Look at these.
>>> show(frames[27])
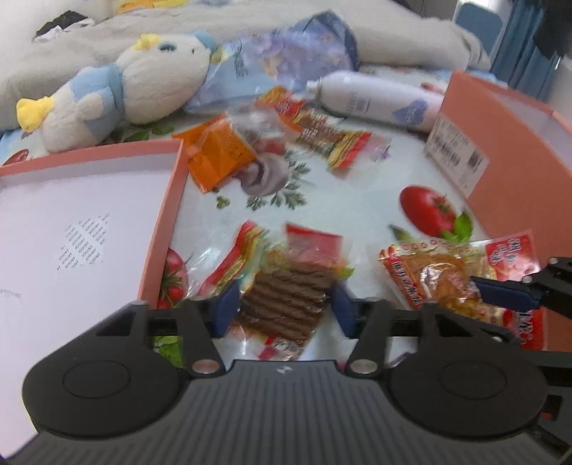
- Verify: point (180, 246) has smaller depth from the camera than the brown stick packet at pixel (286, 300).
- nope
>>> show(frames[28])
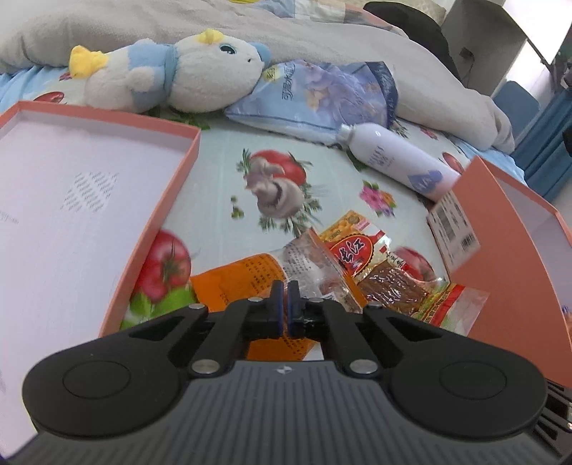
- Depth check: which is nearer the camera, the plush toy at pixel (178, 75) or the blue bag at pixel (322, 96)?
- the plush toy
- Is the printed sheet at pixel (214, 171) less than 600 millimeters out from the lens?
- yep
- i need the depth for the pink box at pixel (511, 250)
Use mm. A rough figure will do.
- 191 millimeters
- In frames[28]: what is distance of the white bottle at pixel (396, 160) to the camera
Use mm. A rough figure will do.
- 323 millimeters
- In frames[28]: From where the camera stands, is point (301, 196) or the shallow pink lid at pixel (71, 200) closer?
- the shallow pink lid at pixel (71, 200)
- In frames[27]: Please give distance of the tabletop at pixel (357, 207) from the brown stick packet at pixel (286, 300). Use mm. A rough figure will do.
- 117 millimeters
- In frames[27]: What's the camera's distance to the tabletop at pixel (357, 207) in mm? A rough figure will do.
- 229 millimeters
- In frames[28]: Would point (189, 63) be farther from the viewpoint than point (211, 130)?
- nope
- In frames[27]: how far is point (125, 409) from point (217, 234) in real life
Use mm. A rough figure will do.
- 166 millimeters
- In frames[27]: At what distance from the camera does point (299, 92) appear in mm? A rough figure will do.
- 318 millimeters
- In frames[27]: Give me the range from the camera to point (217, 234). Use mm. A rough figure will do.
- 201 millimeters
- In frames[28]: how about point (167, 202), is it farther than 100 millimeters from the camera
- yep
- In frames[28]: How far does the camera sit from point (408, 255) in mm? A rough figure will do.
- 277 millimeters
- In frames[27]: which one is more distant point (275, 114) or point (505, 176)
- point (275, 114)
